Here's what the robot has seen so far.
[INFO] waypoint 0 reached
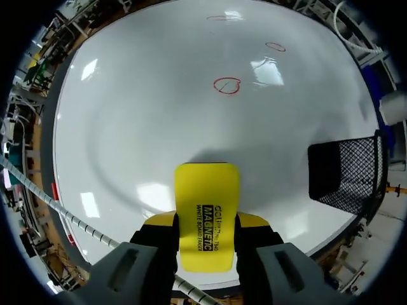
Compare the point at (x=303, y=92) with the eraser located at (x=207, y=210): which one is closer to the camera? The eraser located at (x=207, y=210).
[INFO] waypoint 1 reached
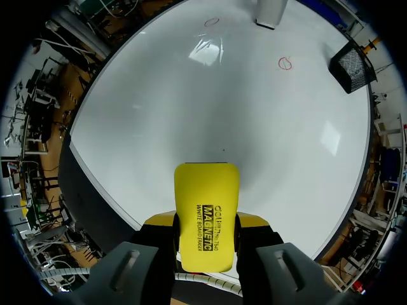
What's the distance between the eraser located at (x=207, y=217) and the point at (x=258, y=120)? 5.0 inches.
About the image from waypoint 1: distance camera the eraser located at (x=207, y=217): 3.5 inches.
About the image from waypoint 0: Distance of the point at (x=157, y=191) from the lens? 5.2 inches.
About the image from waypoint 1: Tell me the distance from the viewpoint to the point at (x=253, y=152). 6.1 inches.
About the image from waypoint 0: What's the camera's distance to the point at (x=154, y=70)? 5.3 inches.
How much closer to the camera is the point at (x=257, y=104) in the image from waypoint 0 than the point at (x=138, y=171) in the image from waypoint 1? 1.3 inches.
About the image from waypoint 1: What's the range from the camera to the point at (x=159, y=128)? 6.5 inches.
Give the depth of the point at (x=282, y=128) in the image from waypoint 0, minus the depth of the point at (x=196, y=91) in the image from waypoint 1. -1.1 inches.
